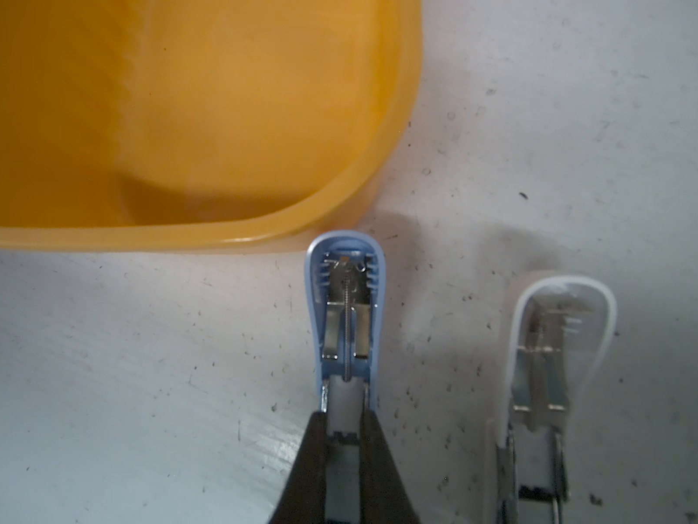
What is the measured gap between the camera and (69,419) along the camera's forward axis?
137 mm

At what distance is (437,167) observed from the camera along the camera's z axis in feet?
0.453

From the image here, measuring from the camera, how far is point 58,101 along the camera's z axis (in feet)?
0.419

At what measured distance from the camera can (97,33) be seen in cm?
14.5

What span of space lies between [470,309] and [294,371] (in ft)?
0.263

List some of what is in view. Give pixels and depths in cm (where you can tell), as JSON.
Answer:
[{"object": "white stapler", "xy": [561, 326]}, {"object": "small blue stapler", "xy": [345, 308], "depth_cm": 10.5}]

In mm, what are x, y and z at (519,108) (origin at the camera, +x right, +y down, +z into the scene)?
(80, -68, 139)

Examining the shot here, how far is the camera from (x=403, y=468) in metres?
0.119

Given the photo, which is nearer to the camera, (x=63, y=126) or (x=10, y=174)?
(x=10, y=174)

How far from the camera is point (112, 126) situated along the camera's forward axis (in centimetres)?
15.1

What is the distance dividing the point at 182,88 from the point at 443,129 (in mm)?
141

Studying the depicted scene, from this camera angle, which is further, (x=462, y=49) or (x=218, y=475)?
(x=462, y=49)

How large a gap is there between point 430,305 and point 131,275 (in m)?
0.146

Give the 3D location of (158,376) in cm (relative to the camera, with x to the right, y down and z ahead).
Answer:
(-8.9, 5.0, 13.6)

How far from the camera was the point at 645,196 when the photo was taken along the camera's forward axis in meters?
0.127

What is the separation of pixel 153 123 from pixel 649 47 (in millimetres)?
247

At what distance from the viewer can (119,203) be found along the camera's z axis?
14.9cm
